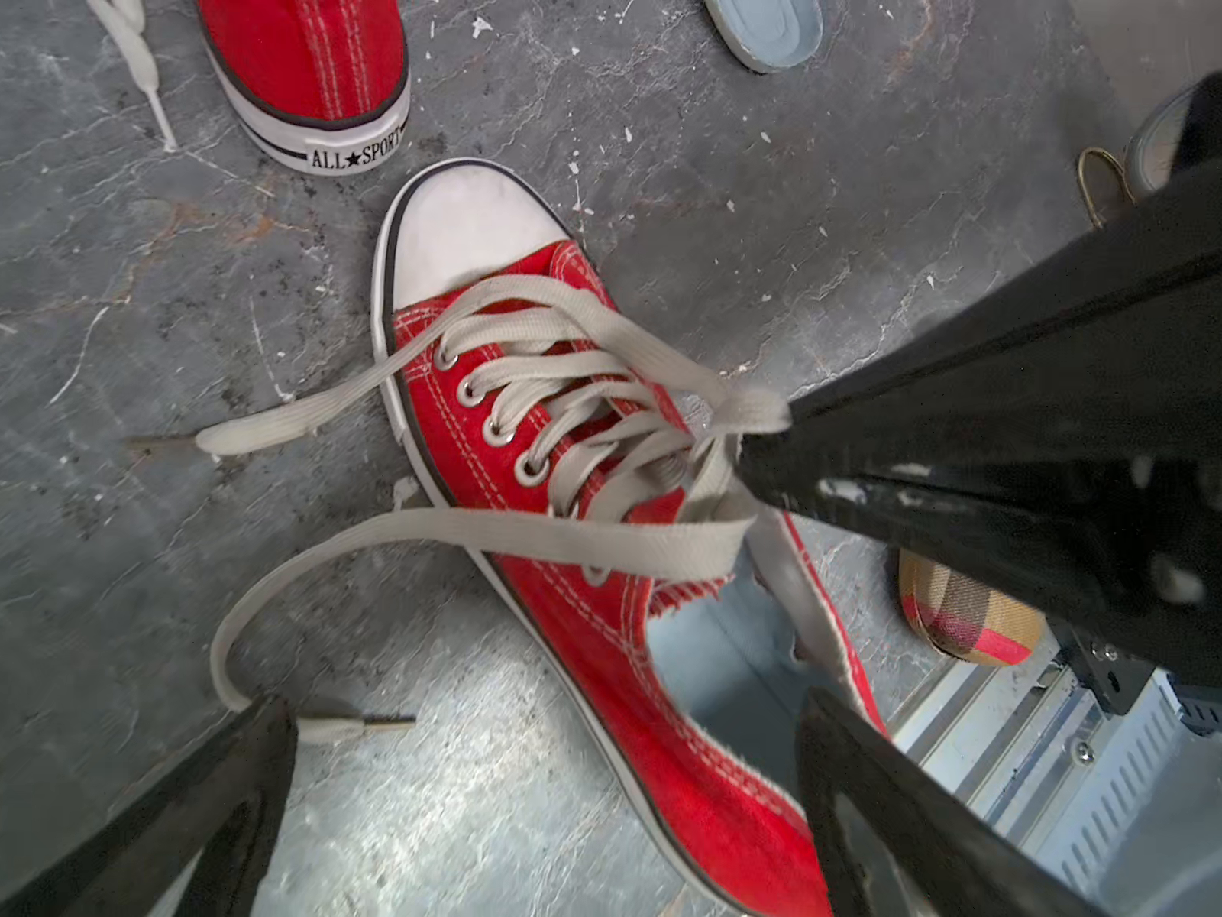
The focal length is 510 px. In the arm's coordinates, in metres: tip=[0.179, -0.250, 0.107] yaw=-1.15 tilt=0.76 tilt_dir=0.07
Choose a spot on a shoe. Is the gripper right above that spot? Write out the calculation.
Shoe: at (308, 62)
Going straight down, the gripper lands at: (463, 653)
Offset right in the image ≈ -0.060 m
Offset up in the image ≈ 0.166 m
Image right, in the arm's axes = (cos(yaw), sin(yaw)) = (cos(-1.15), sin(-1.15)) = (0.408, -0.913)
Image up, in the arm's axes = (-sin(yaw), cos(yaw)) = (0.913, 0.408)
Move = offset right * image right + offset up * image up = -0.060 * (0.408, -0.913) + 0.166 * (0.913, 0.408) = (0.127, 0.123) m
Goal = tip + move = (0.179, -0.250) + (0.127, 0.123) = (0.306, -0.127) m
Distance to move = sqrt(0.127^2 + 0.123^2) = 0.177 m
Lined up (within 0.02 m)? 0.177 >= 0.02, so no
